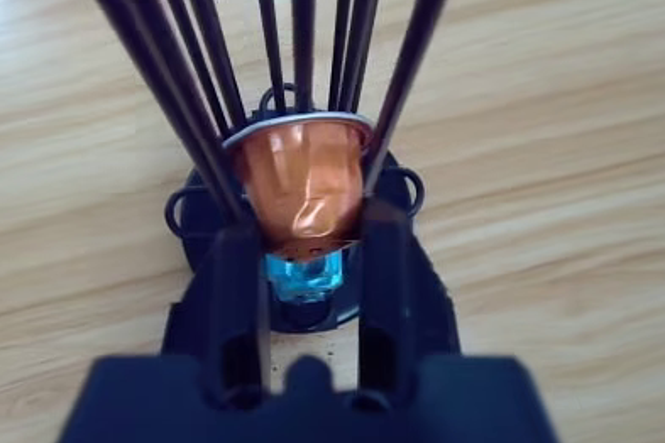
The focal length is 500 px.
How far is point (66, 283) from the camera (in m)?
0.239
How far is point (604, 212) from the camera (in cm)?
24.5
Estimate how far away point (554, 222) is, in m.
0.244
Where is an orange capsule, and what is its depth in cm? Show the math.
Position in the image: (302, 178)
Edge pixels: (287, 117), (344, 236)
Size in pixels = sqrt((344 - 287)**2 + (236 - 117)**2) = 132 px
Physical size ~ 2.7 cm
Depth = focal length * physical size / size in pixels = 500 * 2.7 / 132 = 10.2 cm
